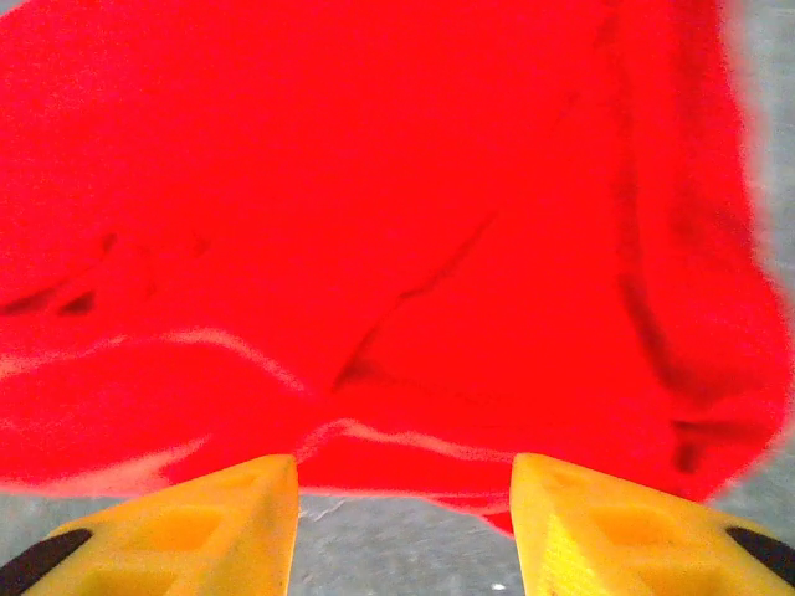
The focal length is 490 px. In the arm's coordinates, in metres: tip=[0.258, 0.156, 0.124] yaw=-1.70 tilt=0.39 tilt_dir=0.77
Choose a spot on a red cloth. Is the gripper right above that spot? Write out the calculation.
Red cloth: at (406, 242)
Spot straight below the gripper: (482, 336)
Gap right in the picture: about -0.030 m
Gap up in the picture: about 0.034 m
Picture right, in the arm's axes = (cos(yaw), sin(yaw)) = (cos(-1.70), sin(-1.70)) = (-0.129, -0.992)
Picture up, in the arm's axes = (-sin(yaw), cos(yaw)) = (0.992, -0.129)
Move = gap right * picture right + gap up * picture up = -0.030 * (-0.129, -0.992) + 0.034 * (0.992, -0.129) = (0.038, 0.025) m
Target = tip + move = (0.258, 0.156) + (0.038, 0.025) = (0.296, 0.181) m
Distance to move = sqrt(0.038^2 + 0.025^2) = 0.045 m
Lined up (within 0.02 m)? 0.045 >= 0.02, so no
